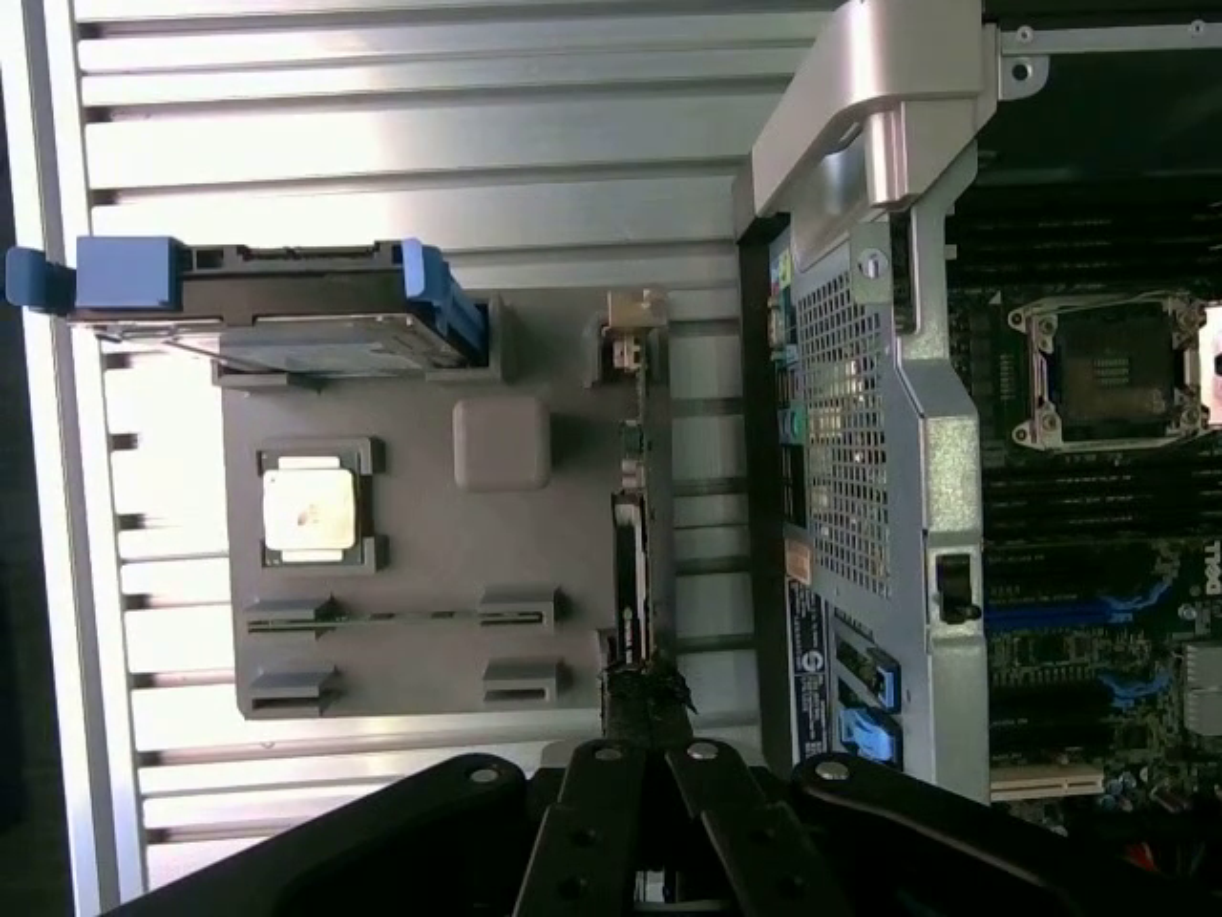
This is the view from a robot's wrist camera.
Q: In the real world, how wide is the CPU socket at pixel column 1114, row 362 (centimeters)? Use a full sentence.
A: The CPU socket at pixel column 1114, row 362 has a width of 8.3 cm.
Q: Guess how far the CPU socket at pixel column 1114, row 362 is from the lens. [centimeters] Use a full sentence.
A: The distance from the camera to the CPU socket at pixel column 1114, row 362 is 36.1 cm.
